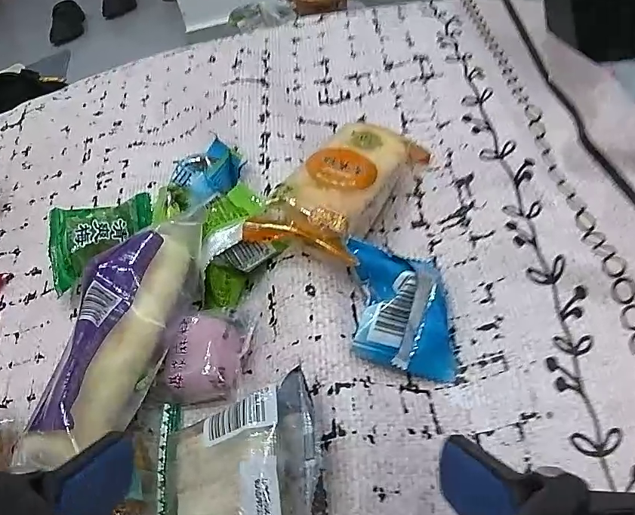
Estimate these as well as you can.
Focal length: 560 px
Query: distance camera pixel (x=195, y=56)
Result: Looks like 407 mm.
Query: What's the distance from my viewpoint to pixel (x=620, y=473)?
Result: Pixel (x=620, y=473) sits about 175 mm away.
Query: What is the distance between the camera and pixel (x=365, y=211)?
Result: Approximately 245 mm.
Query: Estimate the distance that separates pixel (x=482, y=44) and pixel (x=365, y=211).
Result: Straight line: 184 mm.
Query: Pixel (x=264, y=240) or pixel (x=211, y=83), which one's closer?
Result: Looks like pixel (x=264, y=240).
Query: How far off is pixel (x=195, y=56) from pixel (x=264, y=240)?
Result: It's about 231 mm.
